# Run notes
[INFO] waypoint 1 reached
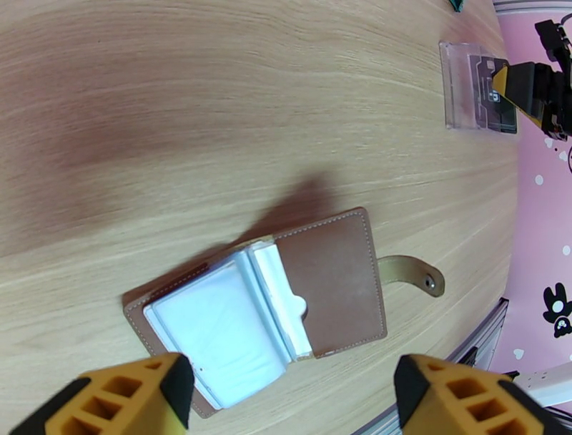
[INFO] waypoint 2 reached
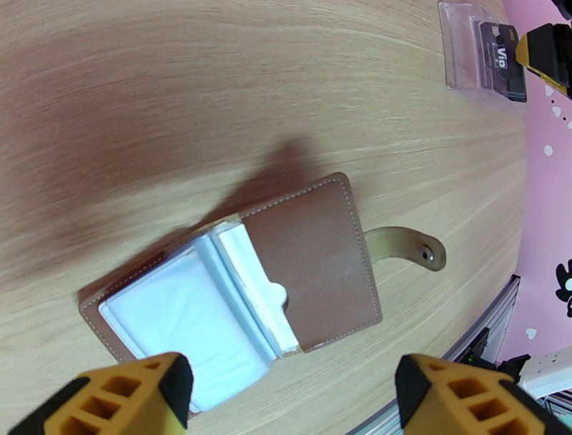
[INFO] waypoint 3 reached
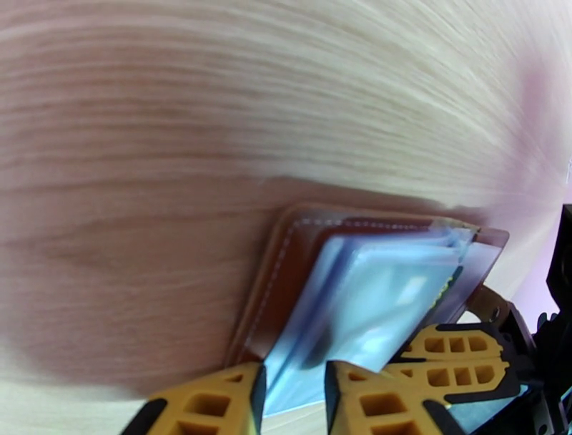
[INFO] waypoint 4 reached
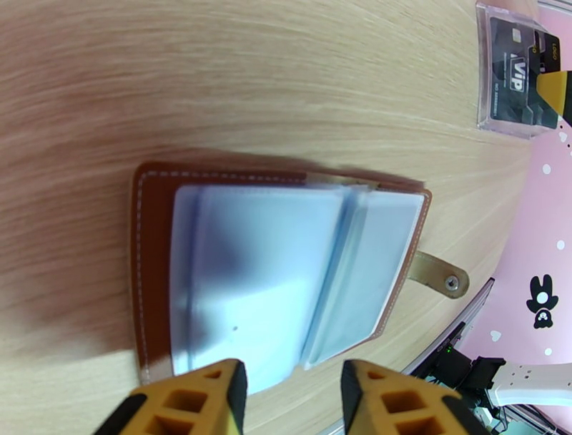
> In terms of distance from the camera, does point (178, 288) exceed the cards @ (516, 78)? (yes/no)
no
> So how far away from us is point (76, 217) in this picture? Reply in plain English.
From the lens, point (76, 217) is about 6.5 cm away.
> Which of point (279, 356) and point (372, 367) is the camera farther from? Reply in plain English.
Of the pair point (279, 356) and point (372, 367), the one farther out is point (279, 356).
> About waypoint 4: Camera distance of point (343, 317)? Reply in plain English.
The camera depth at point (343, 317) is 14.2 cm.
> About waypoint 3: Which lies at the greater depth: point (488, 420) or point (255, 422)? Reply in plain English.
Measured from the camera, the farther of point (488, 420) and point (255, 422) is point (488, 420).
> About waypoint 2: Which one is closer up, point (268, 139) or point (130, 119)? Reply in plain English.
For point (268, 139) versus point (130, 119), closer to the camera is point (130, 119).
